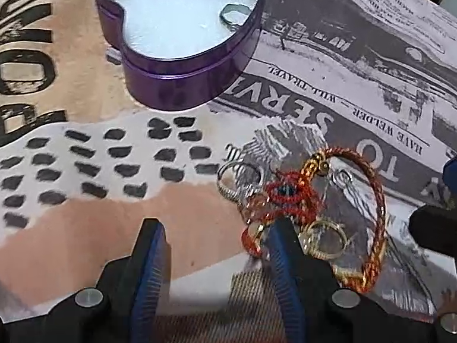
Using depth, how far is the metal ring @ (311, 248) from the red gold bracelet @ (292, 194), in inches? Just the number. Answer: 1.0
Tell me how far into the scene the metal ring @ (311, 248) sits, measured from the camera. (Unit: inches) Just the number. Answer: 5.7
